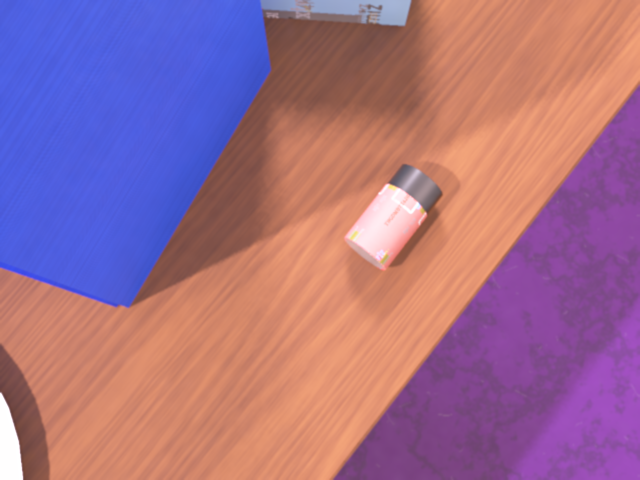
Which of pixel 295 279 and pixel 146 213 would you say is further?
pixel 295 279

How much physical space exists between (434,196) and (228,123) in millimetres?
139

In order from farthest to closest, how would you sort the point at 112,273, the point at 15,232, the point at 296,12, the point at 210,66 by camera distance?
the point at 296,12 → the point at 112,273 → the point at 210,66 → the point at 15,232

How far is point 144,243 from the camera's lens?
503 mm

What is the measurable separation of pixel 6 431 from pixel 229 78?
0.828 feet

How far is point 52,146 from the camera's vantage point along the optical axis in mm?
315

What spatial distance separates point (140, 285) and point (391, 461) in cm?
99.7

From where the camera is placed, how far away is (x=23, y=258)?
1.131 feet

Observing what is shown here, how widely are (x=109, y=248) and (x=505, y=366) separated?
1.139 metres

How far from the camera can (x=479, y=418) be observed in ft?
4.793

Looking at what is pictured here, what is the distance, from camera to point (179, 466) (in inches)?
20.92

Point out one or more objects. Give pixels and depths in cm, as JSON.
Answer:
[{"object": "battery", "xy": [394, 216], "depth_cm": 52.4}]

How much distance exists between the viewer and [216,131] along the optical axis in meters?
0.523

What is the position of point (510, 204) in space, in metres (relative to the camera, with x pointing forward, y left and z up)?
(0.559, -0.126, 0.023)

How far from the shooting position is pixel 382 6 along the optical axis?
0.550 meters

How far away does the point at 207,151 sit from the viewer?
528mm

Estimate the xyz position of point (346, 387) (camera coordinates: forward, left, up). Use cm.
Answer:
(54.0, -1.7, -9.4)

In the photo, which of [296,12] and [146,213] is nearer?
[146,213]
